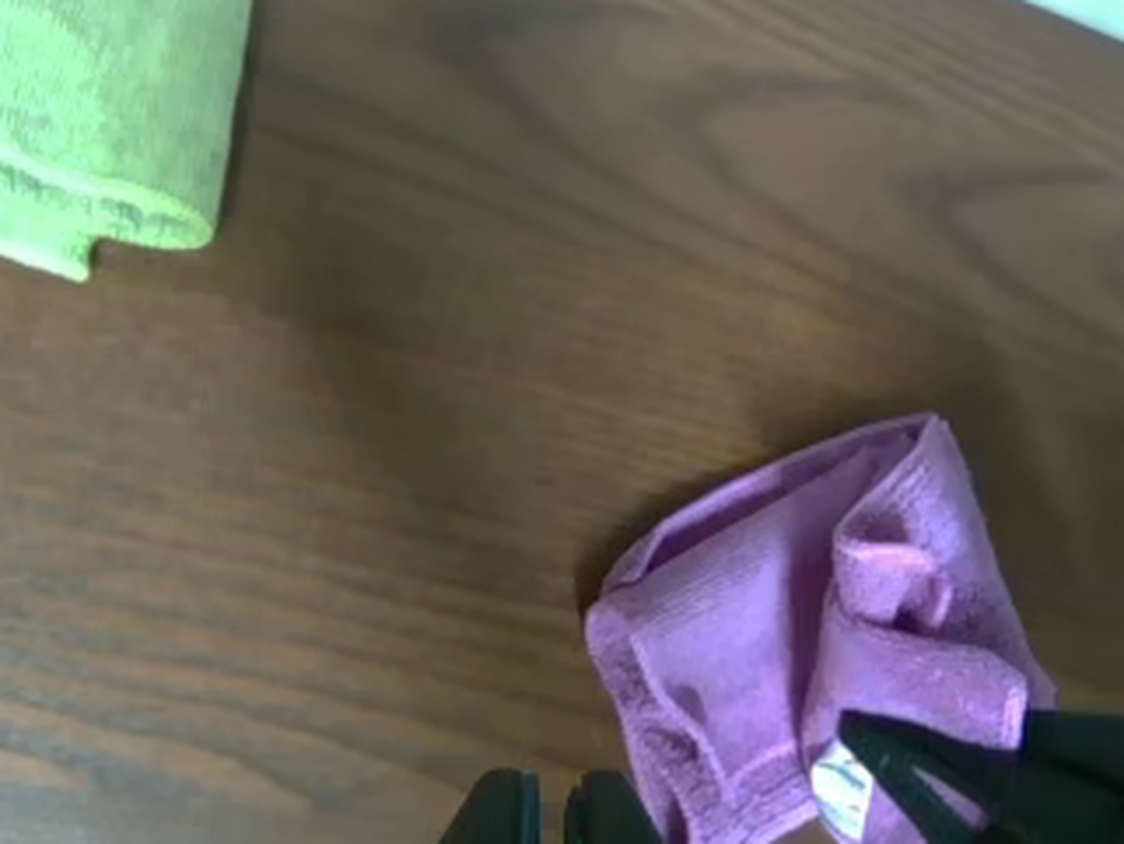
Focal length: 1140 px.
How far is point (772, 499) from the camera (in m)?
0.395
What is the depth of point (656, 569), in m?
0.372
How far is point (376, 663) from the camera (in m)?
0.346
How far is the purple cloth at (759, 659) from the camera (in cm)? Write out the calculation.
Physical span ≈ 13.4 cm
Opposite edges: (623, 717), (991, 562)
Apparent span = sqrt((991 - 623)^2 + (717 - 562)^2) = 399 px
Distance from the camera = focal length * physical span / apparent span = 1140 * 13.4 / 399 = 38.3 cm
